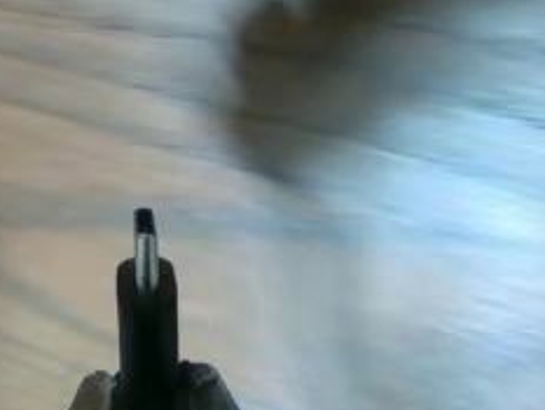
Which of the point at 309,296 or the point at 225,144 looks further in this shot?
the point at 309,296

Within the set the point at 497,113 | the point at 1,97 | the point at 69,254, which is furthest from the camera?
the point at 69,254

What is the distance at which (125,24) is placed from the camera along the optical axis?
9.0 cm

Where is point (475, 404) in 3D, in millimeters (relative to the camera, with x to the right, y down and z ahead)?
(32, 32, 133)

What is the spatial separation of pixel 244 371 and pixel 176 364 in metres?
0.06

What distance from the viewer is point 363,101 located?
9.0 centimetres

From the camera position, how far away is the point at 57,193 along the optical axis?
12.3cm

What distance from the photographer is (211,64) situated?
91 millimetres

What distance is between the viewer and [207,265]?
126mm

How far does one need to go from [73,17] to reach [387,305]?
0.06 metres

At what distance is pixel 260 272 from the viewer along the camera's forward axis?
123mm

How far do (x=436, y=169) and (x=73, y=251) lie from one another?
70mm

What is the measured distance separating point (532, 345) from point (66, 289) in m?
0.08

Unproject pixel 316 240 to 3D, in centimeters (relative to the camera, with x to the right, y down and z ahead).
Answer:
(0.6, 0.5, 11.2)

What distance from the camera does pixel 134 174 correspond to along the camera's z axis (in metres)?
0.11

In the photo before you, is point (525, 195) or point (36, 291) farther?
point (36, 291)

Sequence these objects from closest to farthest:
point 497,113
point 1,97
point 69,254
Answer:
point 497,113, point 1,97, point 69,254

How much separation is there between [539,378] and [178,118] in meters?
0.07

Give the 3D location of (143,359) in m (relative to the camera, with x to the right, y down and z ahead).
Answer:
(-0.015, 0.017, 0.086)

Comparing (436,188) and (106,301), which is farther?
(106,301)

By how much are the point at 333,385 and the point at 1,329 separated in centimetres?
8.1

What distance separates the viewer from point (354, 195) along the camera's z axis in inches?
4.03

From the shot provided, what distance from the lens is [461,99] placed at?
0.09m
